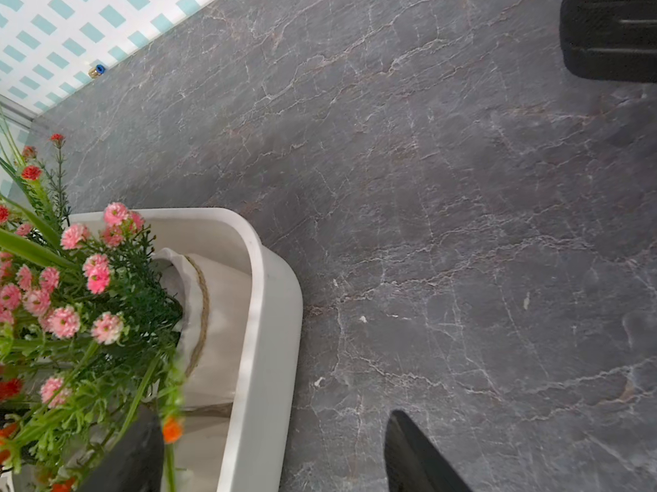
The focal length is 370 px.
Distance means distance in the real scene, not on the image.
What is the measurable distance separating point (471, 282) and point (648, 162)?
9.2cm

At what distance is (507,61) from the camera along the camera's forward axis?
0.787 feet

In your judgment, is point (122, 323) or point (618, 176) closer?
point (122, 323)

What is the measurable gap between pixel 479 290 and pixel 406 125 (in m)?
0.113

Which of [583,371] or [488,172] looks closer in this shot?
[583,371]

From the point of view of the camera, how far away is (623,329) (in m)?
0.183

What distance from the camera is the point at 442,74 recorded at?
0.847ft

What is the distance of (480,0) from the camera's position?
0.260 meters

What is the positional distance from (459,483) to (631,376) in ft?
0.471

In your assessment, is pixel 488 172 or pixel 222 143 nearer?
pixel 488 172

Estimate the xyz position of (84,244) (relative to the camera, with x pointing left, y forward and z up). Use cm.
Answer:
(10.4, 14.5, 0.1)

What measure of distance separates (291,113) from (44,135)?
0.595 m

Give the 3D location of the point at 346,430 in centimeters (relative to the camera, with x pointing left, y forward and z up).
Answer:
(-0.8, 22.6, -10.0)

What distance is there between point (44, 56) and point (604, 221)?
79.9 centimetres

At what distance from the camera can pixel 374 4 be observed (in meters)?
0.305

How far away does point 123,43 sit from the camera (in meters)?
0.558

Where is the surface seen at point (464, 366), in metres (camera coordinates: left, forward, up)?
(-0.068, 0.207, -0.057)

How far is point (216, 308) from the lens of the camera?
21.2cm

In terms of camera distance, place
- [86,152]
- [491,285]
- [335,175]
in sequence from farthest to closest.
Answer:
1. [86,152]
2. [335,175]
3. [491,285]

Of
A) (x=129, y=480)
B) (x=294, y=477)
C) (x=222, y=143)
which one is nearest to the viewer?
(x=129, y=480)

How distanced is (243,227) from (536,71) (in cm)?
18.8

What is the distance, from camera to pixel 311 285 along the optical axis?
0.264 metres

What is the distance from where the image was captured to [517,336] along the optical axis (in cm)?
20.0
